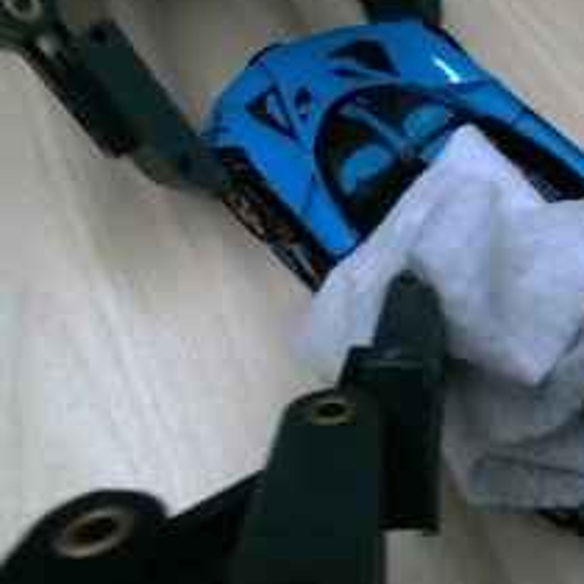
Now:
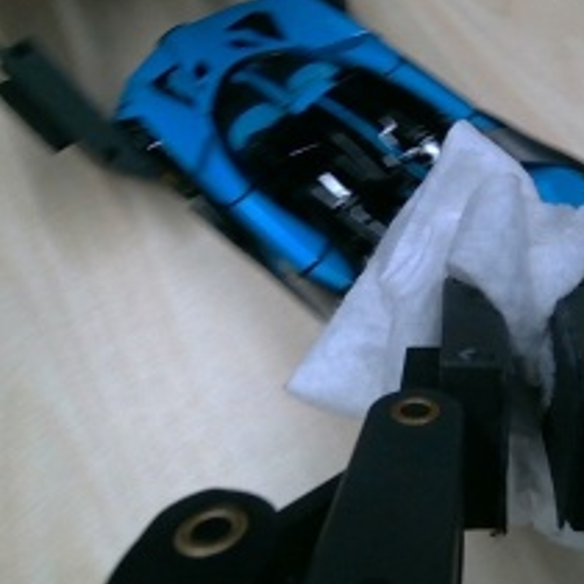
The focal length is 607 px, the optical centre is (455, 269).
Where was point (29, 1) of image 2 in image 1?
[86, 3]
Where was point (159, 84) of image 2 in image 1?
[255, 109]
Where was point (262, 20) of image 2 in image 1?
[372, 50]
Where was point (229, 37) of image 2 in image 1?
[333, 65]
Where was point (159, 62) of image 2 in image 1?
[253, 83]
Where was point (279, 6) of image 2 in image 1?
[387, 37]
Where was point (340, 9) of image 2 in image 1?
[457, 47]
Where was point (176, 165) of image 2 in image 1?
[276, 205]
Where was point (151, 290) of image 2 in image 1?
[224, 346]
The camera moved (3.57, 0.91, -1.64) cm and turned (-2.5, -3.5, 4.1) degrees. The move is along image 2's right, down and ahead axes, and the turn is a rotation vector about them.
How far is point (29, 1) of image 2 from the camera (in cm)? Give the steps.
In image 1: (86, 3)
Lens distortion: small
Corrected for the turn = (86, 3) rotated by (2.5, 3.5, -4.1) degrees = (110, 7)
Shift in x = 110 − 29 = 81 px
Pixels from centre = 110 − 455 = -345 px
Depth = (focal length × move right − pixels from centre × move ahead) / shift = (607 × 3.57 − (-345) × (-1.64)) / 81 = (2166.99 − 565.8) / 81 = 1601.19 / 81 = 19.8 cm
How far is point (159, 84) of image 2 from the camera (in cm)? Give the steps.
In image 1: (255, 109)
Lens distortion: small
Corrected for the turn = (255, 109) rotated by (2.5, 3.5, -4.1) degrees = (282, 97)
Shift in x = 282 − 159 = 123 px
Pixels from centre = 282 − 455 = -173 px
Depth = (focal length × move right − pixels from centre × move ahead) / shift = (607 × 3.57 − (-173) × (-1.64)) / 123 = (2166.99 − 283.72) / 123 = 1883.27 / 123 = 15.3 cm
